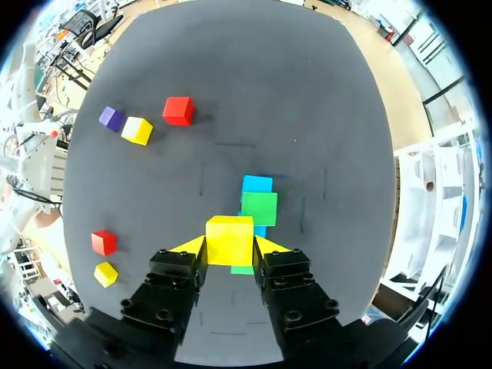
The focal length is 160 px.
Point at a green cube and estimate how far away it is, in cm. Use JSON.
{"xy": [258, 204], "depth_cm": 13.7}
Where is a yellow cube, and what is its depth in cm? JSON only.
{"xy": [137, 130], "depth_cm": 17.5}
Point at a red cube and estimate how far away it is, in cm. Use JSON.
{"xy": [178, 111], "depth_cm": 17.8}
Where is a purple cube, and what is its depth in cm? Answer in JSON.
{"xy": [111, 118], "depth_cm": 18.0}
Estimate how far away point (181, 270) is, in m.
0.067
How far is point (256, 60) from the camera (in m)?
0.215
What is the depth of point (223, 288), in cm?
18.6
